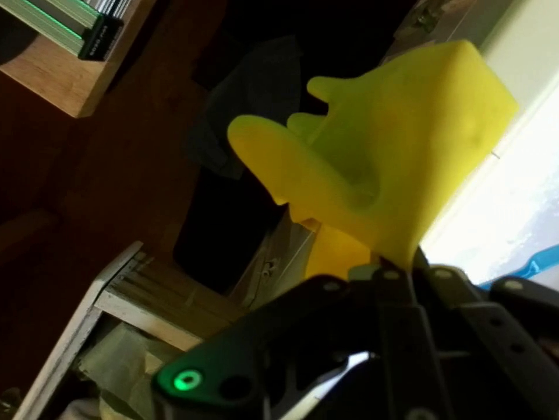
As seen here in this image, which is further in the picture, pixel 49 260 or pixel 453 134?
pixel 49 260

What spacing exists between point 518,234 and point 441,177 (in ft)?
1.276

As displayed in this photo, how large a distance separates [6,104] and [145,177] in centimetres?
39.4

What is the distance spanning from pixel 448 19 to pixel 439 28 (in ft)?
0.047

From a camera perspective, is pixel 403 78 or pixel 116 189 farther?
pixel 116 189

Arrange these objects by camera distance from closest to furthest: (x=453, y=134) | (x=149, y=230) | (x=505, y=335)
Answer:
(x=505, y=335) → (x=453, y=134) → (x=149, y=230)

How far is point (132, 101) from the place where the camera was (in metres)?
1.168

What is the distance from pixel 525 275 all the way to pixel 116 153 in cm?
106.6

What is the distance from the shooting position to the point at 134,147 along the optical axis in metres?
1.204

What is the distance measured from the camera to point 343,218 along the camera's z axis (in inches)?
5.80

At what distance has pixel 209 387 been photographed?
85 millimetres

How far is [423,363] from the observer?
0.081 m

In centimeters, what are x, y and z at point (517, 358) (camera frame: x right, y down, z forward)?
(4.8, 3.0, 8.2)

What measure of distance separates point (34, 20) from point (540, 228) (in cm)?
51.3

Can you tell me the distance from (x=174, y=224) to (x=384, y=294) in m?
1.190

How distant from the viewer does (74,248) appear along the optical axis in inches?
51.29

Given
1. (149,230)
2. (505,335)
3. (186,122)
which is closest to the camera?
(505,335)

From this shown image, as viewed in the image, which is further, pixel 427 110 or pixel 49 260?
pixel 49 260

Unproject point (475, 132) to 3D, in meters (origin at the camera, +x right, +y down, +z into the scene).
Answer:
(0.067, -0.026, 0.141)

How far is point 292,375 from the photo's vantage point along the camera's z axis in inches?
4.23

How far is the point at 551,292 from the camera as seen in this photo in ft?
0.370

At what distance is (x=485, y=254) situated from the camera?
0.467 m

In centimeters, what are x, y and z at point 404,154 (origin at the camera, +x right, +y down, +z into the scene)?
(4.3, -1.9, 14.3)
